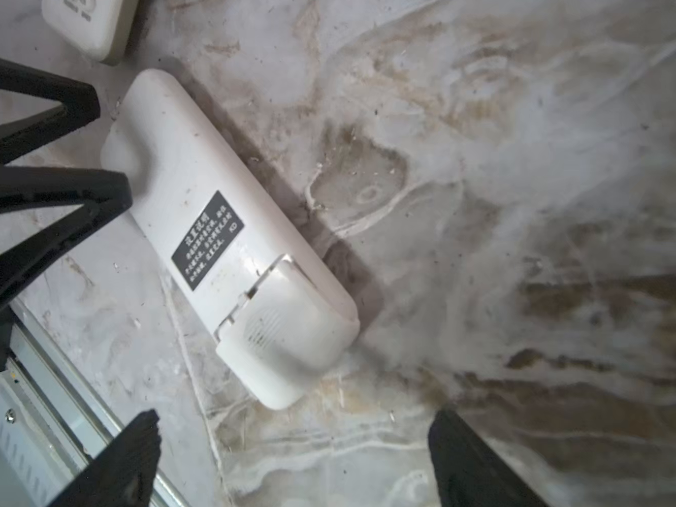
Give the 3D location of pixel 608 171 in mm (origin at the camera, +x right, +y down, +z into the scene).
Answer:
(69, -20, 98)

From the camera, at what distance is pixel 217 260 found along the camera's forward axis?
12.5 cm

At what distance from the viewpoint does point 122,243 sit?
0.171m

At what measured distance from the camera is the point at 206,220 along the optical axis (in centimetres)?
12.5

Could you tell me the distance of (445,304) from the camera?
0.384 feet

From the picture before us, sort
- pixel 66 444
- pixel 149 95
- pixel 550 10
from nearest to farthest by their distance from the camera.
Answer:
1. pixel 550 10
2. pixel 149 95
3. pixel 66 444

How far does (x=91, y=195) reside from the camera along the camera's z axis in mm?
113

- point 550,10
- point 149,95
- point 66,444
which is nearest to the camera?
point 550,10

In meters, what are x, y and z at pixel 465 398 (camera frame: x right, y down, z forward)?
(0.040, 0.043, 0.119)

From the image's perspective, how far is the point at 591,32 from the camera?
9.4 cm

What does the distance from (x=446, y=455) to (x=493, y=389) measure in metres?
0.033

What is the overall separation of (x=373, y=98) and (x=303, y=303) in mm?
68

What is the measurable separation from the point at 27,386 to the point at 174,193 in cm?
22.4

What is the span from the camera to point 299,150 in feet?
0.418

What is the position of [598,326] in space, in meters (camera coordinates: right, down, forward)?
(0.069, 0.018, 0.104)

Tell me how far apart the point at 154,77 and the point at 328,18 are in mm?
73

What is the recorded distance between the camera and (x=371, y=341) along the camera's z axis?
0.420 feet

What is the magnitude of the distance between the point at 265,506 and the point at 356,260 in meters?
0.116

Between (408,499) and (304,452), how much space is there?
4.1 centimetres

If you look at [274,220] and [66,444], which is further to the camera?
[66,444]

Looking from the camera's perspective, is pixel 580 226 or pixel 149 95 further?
pixel 149 95

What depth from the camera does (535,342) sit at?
110 mm
